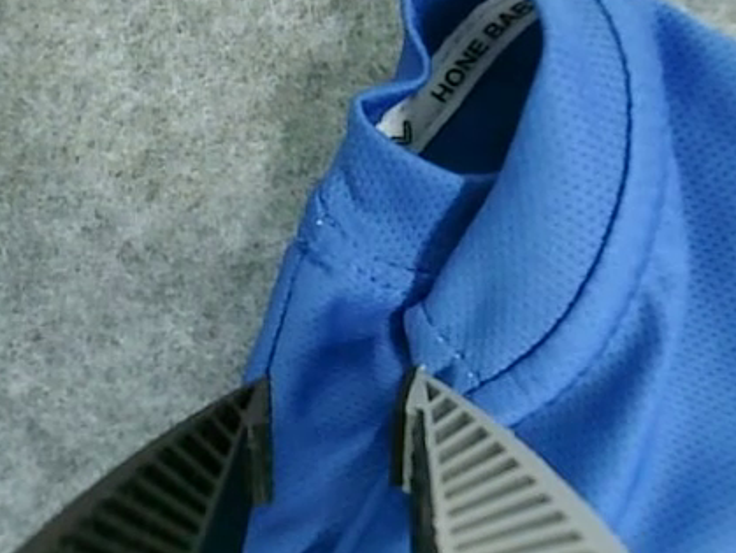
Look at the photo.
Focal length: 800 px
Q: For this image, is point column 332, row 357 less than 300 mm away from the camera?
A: yes
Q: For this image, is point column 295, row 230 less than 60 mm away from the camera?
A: no
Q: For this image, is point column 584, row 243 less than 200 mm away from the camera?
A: yes
